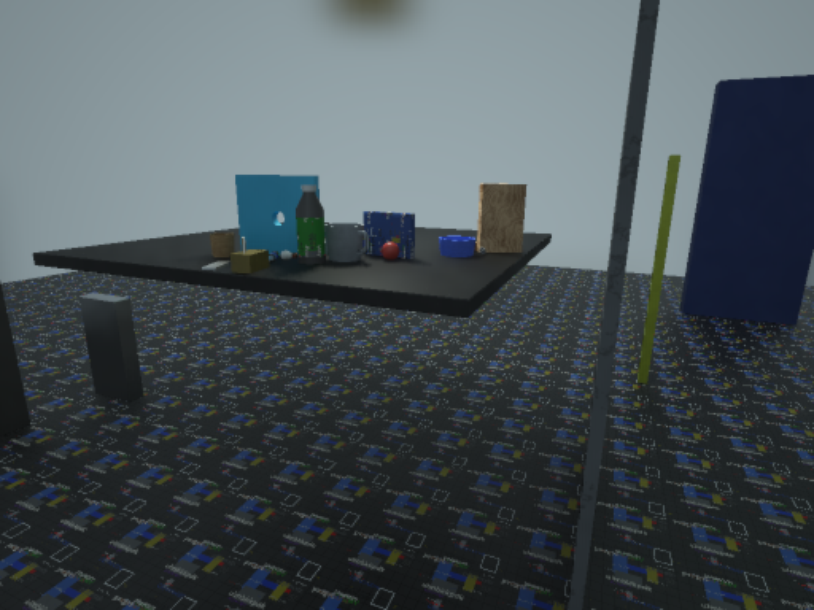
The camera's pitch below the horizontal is 15°.
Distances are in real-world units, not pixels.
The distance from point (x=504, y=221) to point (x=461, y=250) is 0.150 m.
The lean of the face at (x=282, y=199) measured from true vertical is 0°.
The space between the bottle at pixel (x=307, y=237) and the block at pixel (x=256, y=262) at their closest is 0.072 m.
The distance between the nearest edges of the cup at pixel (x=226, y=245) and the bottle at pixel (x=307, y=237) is 0.174 m.
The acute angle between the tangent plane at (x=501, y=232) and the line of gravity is 0°.
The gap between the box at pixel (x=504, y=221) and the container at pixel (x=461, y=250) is 0.024 m.
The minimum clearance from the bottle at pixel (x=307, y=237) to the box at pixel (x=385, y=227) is 0.128 m.
